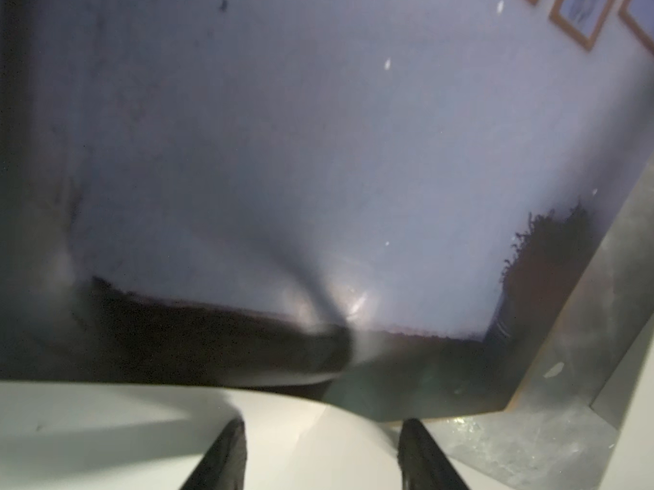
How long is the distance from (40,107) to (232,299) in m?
0.050

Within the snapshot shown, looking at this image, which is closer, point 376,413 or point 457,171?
point 457,171

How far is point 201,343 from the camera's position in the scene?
0.082m

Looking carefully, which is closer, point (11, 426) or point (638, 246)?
point (11, 426)

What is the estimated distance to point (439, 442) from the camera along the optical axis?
83 millimetres

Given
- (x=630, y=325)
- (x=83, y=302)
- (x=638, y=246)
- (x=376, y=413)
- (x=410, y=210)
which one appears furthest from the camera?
(x=630, y=325)

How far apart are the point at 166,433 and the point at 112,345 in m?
0.031

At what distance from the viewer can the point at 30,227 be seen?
6.1 centimetres

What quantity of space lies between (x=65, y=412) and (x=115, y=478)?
26 mm

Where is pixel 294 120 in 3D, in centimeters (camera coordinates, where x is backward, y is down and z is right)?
(-7.2, -2.6, -0.7)

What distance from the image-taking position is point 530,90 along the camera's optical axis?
3.60 inches

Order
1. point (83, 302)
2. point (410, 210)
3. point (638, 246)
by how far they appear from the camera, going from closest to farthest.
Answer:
1. point (83, 302)
2. point (410, 210)
3. point (638, 246)

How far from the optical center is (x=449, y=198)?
0.311 ft

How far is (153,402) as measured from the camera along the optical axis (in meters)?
0.084

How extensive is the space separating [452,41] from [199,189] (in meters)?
0.068

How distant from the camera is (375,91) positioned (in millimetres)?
76

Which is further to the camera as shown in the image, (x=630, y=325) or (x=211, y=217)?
(x=630, y=325)

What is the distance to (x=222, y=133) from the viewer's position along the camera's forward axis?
0.222 ft

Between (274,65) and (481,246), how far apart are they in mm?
82

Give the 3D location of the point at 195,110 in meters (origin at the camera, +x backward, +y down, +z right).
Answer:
(-0.065, -0.025, -0.026)

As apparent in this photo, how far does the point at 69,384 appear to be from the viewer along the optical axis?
74 mm

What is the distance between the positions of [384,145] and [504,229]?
56 millimetres

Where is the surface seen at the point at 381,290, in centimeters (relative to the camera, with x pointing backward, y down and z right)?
(-9.8, 1.3, 1.6)
